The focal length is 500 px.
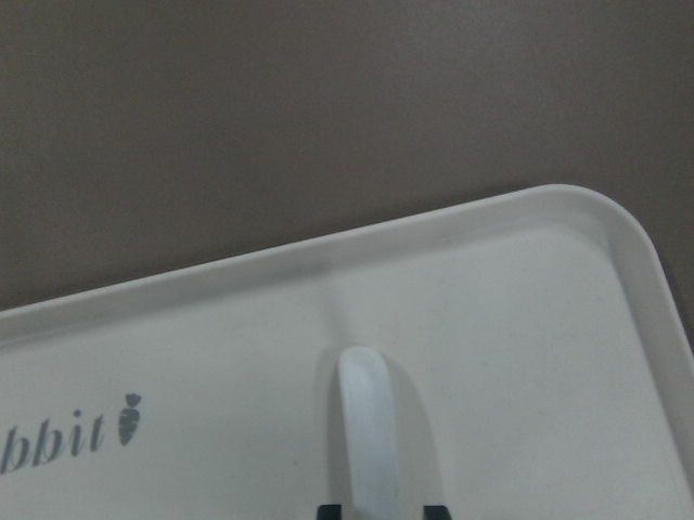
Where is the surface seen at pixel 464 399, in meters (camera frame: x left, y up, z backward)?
(-0.042, -0.049, -0.180)

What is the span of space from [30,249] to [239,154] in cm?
8.5

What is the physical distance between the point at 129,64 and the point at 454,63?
0.429 feet

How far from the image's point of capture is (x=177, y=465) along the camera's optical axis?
6.81 inches

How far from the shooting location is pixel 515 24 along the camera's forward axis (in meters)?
0.209

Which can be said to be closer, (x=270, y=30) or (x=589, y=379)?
(x=589, y=379)

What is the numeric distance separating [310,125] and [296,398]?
0.104 meters

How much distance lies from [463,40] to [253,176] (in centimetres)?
10.3

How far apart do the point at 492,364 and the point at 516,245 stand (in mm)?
46

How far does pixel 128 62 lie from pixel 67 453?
149 millimetres

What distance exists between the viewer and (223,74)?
7.94 inches

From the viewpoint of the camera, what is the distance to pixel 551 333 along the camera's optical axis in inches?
7.27

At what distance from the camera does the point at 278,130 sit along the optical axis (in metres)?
0.198

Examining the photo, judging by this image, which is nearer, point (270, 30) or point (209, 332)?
point (209, 332)

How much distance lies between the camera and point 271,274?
0.185m

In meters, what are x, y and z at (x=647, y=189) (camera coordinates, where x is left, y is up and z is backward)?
(-0.118, 0.029, -0.198)

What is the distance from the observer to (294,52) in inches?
8.04

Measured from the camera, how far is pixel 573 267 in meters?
0.189

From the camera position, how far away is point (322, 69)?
203 mm

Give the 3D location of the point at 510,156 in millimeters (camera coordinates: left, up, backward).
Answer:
(-64, 42, -199)
